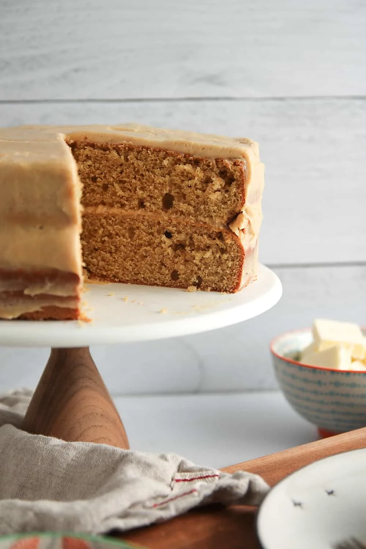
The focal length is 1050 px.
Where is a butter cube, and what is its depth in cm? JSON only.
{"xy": [329, 358], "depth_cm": 70.6}
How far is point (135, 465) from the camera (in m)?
0.53
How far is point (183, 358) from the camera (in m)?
0.86
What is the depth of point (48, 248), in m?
0.57
